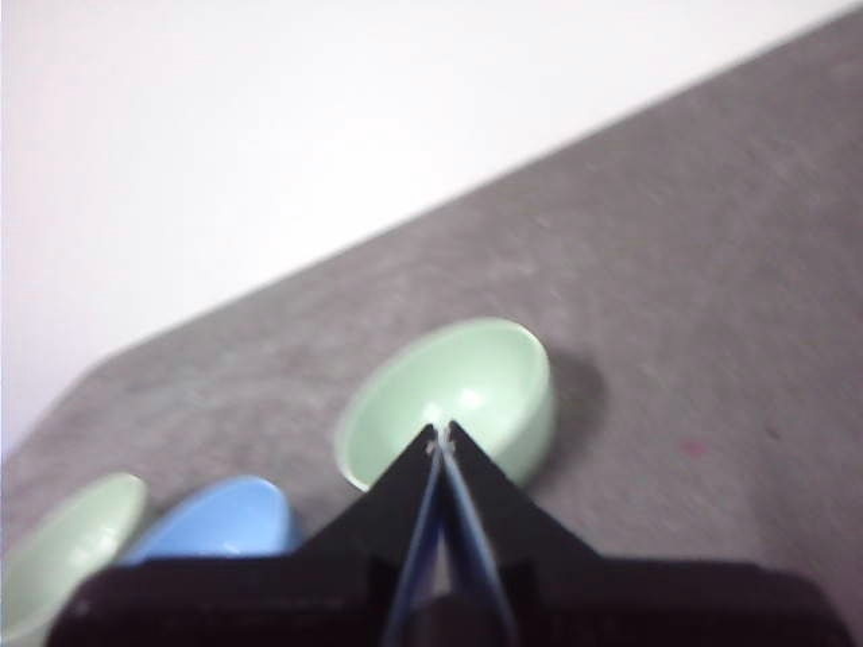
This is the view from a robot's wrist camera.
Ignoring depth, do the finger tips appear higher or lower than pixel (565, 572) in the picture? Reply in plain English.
The finger tips are higher in the picture.
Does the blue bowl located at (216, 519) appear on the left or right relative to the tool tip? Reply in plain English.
That's left.
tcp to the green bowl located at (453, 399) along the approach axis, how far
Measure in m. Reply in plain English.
Something like 0.255 m.
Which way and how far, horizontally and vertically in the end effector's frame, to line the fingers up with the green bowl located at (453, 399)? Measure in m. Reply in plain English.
Move the gripper 0.009 m to the right and 0.129 m down.
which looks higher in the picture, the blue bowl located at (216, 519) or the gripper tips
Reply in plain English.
In the picture, the gripper tips appear higher than the blue bowl located at (216, 519).
